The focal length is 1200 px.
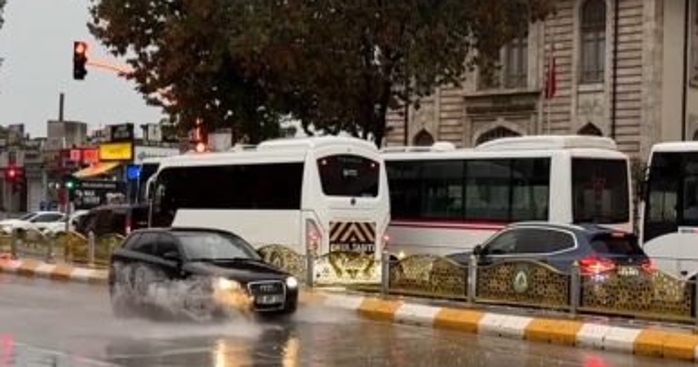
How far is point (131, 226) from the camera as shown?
3524cm

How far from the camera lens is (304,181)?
83.3 feet

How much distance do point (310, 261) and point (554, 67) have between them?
63.7ft

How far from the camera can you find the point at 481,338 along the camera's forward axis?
1739 cm

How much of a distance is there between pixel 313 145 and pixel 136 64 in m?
12.3

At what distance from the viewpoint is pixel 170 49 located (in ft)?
111

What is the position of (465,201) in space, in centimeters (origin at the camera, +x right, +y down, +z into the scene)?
(276, 43, 2845)

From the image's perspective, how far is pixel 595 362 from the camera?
49.1 feet

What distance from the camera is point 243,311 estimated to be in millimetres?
17800

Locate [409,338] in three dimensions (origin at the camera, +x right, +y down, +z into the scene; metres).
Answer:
(0.85, 2.19, 16.88)

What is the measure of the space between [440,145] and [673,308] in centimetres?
1347

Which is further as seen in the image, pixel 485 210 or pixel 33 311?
pixel 485 210

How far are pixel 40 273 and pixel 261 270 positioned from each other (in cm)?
1295

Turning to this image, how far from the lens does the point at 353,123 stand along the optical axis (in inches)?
1340

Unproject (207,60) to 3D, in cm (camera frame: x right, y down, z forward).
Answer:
(-397, -344, 3375)

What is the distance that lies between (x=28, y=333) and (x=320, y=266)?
8.55 meters

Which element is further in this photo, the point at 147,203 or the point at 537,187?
the point at 147,203

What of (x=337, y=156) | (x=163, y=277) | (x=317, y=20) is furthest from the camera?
(x=317, y=20)

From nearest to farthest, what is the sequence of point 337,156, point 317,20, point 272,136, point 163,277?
point 163,277
point 337,156
point 317,20
point 272,136

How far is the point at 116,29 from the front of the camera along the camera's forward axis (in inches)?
1364

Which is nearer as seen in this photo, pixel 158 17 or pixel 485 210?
pixel 485 210

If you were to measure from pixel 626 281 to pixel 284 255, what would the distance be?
864cm

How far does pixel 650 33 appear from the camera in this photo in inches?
1528
